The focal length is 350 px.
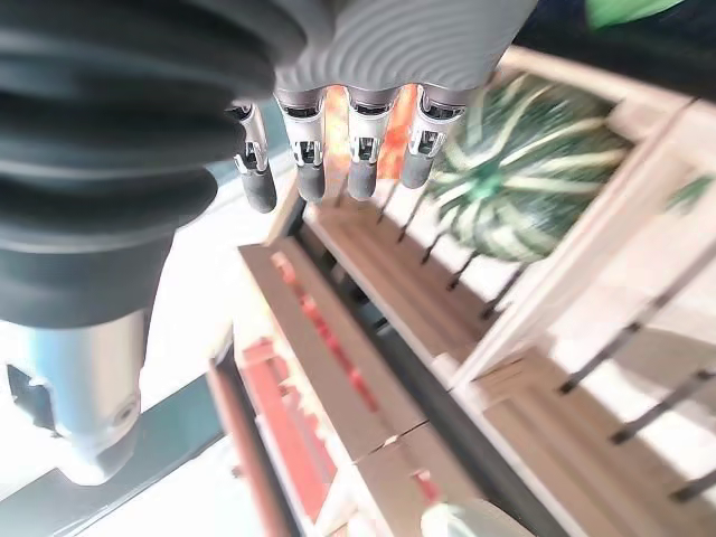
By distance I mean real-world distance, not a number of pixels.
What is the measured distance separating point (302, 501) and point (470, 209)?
664mm

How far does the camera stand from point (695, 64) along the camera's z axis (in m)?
0.36

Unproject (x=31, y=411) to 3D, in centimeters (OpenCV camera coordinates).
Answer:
(-6.3, 2.6, 7.2)

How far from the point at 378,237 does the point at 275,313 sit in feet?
0.93

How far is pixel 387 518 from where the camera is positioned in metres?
0.42

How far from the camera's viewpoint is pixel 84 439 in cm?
8.0

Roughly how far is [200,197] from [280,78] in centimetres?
3.4

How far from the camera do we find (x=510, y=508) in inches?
17.90

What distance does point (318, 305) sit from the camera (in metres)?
0.66

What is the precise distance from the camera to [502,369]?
1.761ft

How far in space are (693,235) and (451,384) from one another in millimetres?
331

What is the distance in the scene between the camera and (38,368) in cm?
6.8

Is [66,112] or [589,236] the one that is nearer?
[66,112]

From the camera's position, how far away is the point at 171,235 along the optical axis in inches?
2.78

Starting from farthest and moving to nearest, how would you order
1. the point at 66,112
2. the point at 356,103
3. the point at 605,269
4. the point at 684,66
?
the point at 605,269 > the point at 684,66 > the point at 356,103 > the point at 66,112

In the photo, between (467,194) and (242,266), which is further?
(242,266)

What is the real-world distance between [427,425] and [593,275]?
30.5 cm

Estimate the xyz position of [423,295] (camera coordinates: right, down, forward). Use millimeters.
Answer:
(150, 22, 650)

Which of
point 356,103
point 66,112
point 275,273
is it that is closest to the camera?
point 66,112

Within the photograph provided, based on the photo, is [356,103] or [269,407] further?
[269,407]

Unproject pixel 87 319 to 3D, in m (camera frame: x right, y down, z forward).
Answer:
(-0.047, 0.007, 0.065)

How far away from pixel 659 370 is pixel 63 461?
1.916 feet

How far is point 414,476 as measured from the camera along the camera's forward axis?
460mm
